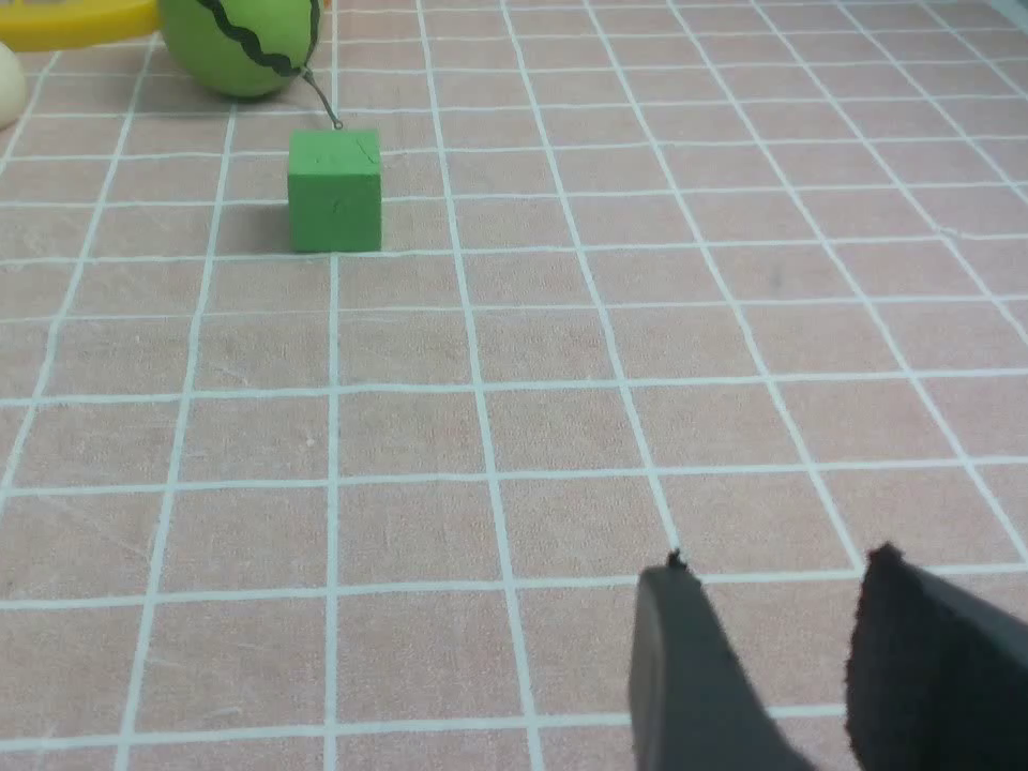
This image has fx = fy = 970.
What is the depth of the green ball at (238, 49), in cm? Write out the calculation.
Real size ~ 6.7 cm
Edges: (168, 49), (313, 49)
Size in the image = 313 - 168 = 145 px
Distance from the camera = focal length * real size / size in the image = 970 * 6.7 / 145 = 44.8 cm
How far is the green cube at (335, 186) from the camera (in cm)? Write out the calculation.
Real size ~ 4.6 cm
Edges: (335, 131), (335, 251)
Size in the image = 251 - 131 = 120 px
Distance from the camera = focal length * real size / size in the image = 970 * 4.6 / 120 = 37.2 cm
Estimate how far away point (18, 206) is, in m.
0.404
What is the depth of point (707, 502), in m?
0.285
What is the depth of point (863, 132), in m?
0.449
